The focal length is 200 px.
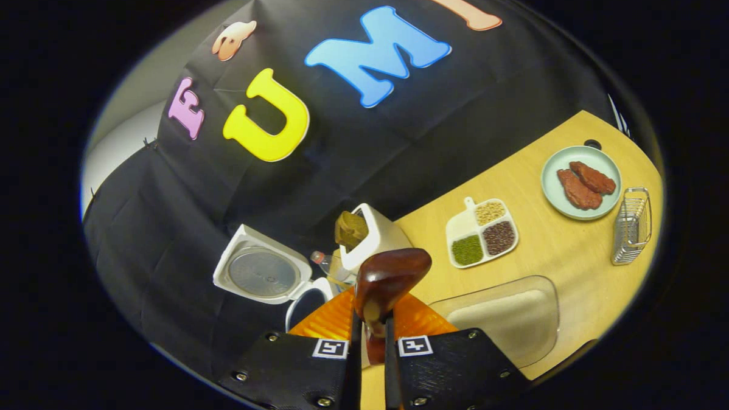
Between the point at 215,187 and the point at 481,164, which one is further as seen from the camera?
the point at 215,187

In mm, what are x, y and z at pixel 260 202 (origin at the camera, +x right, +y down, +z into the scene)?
(-442, -13, 746)

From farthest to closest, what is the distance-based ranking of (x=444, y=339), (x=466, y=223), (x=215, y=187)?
1. (x=215, y=187)
2. (x=466, y=223)
3. (x=444, y=339)

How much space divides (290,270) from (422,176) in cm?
50.5

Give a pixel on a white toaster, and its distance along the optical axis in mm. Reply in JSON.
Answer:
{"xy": [372, 236], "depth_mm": 403}

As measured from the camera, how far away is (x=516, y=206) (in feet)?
1.098

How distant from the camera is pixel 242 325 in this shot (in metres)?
0.711

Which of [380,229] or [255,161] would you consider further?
[255,161]

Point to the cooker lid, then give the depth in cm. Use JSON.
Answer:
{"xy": [263, 275], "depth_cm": 42.9}

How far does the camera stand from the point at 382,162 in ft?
1.968

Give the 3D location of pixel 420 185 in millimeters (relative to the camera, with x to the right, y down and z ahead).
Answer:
(186, -73, 633)

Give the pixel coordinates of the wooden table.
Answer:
(546, 255)

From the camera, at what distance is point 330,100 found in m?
0.488

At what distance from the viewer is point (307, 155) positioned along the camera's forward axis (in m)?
0.606

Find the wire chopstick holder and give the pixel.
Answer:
[631, 224]

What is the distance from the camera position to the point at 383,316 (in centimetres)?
9.1

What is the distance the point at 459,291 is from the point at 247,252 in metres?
0.475

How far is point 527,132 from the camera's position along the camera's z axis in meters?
0.423

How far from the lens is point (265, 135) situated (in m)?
0.568

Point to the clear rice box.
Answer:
(503, 319)

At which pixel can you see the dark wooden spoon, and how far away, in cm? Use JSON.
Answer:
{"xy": [390, 279], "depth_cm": 7.5}

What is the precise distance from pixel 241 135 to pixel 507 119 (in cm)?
89.7

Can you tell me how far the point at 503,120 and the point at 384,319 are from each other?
64.6cm
